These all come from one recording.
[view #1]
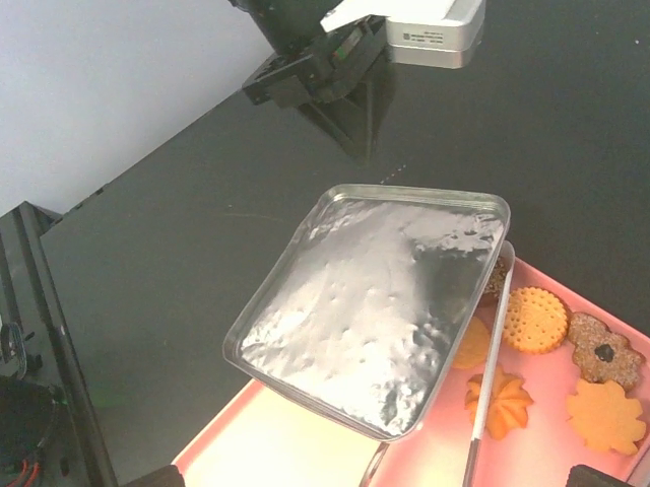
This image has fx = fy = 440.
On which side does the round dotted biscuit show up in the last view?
right

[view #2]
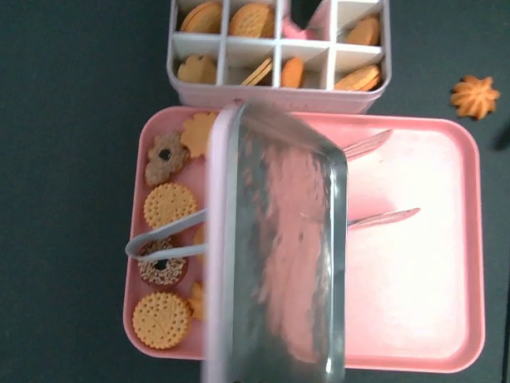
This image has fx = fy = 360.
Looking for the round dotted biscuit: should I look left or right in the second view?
left

